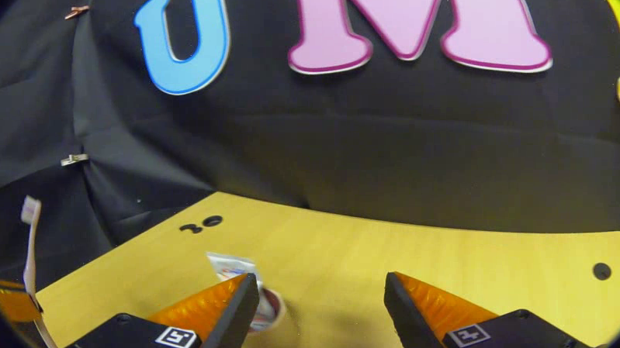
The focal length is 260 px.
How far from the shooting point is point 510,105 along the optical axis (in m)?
0.249

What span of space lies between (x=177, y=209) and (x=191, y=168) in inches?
7.97

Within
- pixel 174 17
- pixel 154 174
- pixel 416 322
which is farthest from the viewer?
pixel 154 174

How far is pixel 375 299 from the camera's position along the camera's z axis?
305 mm

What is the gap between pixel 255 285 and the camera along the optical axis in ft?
0.471

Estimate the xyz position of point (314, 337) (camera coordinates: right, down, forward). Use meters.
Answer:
(0.006, 0.239, 0.256)

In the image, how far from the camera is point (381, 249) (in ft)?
1.343

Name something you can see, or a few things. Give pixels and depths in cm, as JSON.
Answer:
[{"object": "cup", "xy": [272, 327], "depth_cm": 19.3}]

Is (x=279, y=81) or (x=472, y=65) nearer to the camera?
(x=472, y=65)

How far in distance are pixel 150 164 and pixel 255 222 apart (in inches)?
17.37

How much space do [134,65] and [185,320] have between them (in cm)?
70.8

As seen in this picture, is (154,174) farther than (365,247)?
Yes

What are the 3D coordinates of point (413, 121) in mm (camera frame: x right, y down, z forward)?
(152, -87, 334)

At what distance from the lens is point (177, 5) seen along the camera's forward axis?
0.350 metres

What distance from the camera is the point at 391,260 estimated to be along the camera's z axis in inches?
14.82

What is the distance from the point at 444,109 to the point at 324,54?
192 mm

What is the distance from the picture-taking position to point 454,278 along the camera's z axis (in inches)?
12.04

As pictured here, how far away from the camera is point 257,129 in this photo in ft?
1.537
